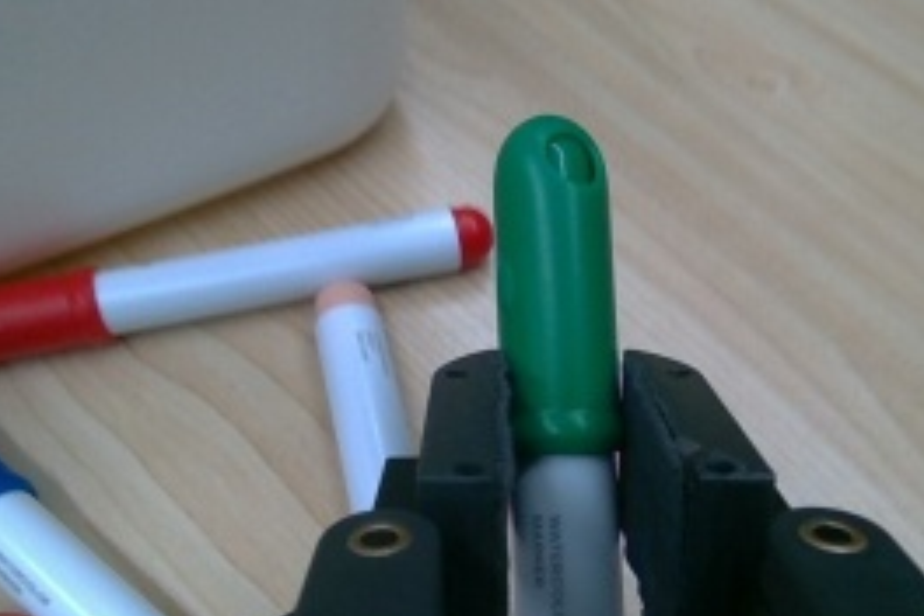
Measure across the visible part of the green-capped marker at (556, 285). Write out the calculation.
Physical size ≈ 1.6 cm
Opposite edges: (499, 289), (611, 283)
Size in pixels = √((611 - 499)² + (289 - 283)²) = 112 px
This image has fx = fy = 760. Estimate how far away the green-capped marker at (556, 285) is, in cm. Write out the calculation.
Distance = focal length × physical size / size in pixels = 760 × 1.6 / 112 = 10.9 cm
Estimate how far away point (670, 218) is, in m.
0.204
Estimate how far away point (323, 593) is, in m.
0.062
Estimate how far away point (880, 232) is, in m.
0.207
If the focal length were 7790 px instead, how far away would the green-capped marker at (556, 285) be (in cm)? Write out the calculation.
Distance = focal length × physical size / size in pixels = 7790 × 1.6 / 112 = 111.3 cm
